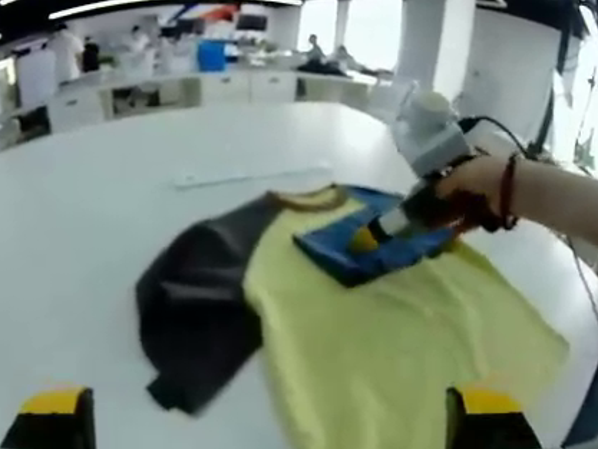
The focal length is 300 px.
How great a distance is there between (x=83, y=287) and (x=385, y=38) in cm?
580.7

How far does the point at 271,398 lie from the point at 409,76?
493.2 cm

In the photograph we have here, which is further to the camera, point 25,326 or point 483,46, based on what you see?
point 483,46

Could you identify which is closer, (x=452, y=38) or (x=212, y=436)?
(x=212, y=436)

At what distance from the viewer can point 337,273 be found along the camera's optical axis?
0.320 meters

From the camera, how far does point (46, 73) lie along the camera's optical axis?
1.347 metres

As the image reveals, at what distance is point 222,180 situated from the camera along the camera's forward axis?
48.3cm

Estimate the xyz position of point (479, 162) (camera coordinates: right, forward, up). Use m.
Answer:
(0.167, 0.242, 0.061)

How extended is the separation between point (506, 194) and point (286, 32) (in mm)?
7219

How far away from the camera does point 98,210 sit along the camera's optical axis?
1.248 ft

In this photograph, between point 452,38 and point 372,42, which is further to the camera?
point 372,42

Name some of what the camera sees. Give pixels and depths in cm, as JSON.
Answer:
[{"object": "yellow T-shirt", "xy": [399, 356], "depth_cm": 24.4}, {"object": "table", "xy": [13, 257], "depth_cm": 27.1}, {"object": "long white strip", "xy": [248, 177], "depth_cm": 50.2}, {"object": "blue sleeve", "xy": [330, 248], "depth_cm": 34.8}]

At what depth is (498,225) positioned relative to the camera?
9.89 inches

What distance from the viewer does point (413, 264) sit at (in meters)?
0.358

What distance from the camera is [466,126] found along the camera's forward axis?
0.259m

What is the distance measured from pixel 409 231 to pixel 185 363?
0.791ft

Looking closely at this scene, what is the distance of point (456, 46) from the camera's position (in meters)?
3.469

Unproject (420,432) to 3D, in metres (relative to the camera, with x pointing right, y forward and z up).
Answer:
(0.101, 0.183, -0.156)
